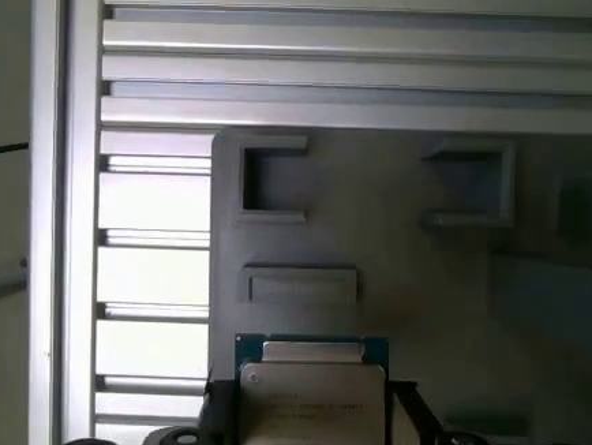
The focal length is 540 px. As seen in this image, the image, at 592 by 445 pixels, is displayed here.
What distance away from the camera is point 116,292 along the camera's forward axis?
0.285m

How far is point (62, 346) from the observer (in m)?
0.287

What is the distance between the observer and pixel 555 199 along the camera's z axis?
0.284 metres

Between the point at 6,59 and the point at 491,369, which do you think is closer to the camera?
the point at 491,369

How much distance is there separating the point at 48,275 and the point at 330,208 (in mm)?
154

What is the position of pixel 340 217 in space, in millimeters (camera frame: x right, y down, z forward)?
(23, -2, 281)

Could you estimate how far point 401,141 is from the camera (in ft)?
0.929

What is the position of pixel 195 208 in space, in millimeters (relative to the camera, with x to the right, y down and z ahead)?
(-53, -8, 285)

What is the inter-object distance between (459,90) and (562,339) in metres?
0.141

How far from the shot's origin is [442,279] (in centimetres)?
28.4

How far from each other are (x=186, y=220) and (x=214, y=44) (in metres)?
0.094

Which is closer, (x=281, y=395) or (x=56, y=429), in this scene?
(x=281, y=395)

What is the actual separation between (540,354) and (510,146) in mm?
116

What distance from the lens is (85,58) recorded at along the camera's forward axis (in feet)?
0.923

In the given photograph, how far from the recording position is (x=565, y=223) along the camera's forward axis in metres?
0.277

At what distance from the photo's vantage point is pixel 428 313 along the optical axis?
11.17 inches

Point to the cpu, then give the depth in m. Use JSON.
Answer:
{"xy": [314, 427], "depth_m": 0.156}
